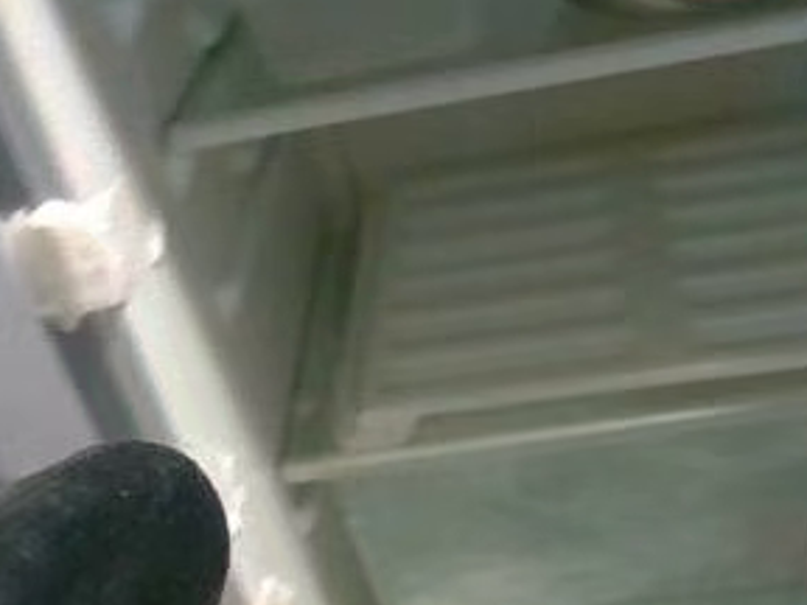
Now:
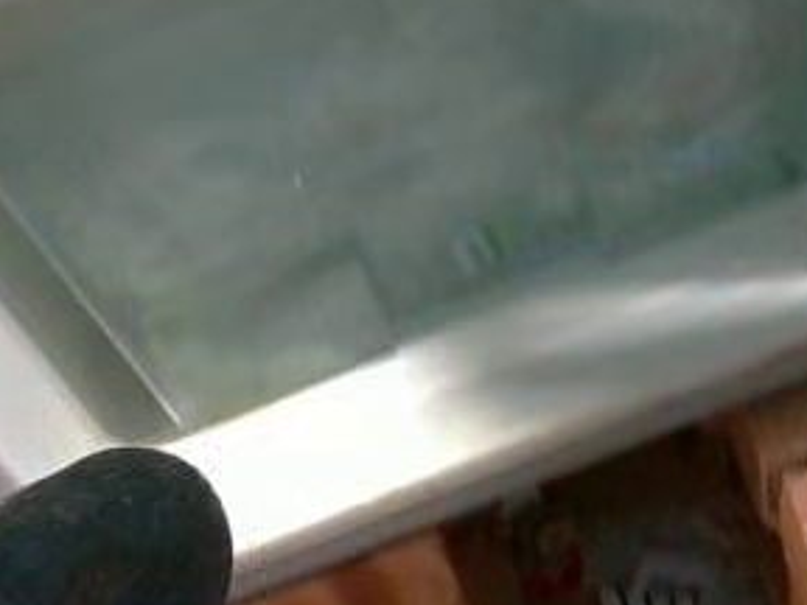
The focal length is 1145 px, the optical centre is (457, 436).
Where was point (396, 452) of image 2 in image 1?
out of view
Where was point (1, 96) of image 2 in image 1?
[392, 514]
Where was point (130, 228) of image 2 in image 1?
[446, 599]
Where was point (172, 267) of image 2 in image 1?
out of view
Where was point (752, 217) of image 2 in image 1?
out of view
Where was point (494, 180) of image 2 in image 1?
out of view
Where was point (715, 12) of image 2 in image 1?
out of view
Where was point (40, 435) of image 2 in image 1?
out of view
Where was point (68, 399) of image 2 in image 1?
out of view
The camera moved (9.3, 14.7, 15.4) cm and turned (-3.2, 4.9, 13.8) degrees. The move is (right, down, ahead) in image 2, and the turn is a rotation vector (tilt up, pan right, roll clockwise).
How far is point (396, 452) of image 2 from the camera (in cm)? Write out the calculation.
In image 1: out of view, so can't triangulate
Depth ≈ 50.4 cm
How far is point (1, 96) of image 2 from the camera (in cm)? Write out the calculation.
In image 1: (392, 514)
Lens distortion: small
With the camera's turn undone = (392, 514) rotated by (3.2, -4.9, -13.8) degrees = (307, 476)
Disparity in y = 476 - 96 = 380 px
Pixels from centre = 476 - 436 = 40 px
Depth = (focal length * move down - pixels from centre * move ahead) / disparity = (1145 * 14.7 - 40 * 15.4) / 380 = (16831.5 - 616) / 380 = 16215.5 / 380 = 42.7 cm
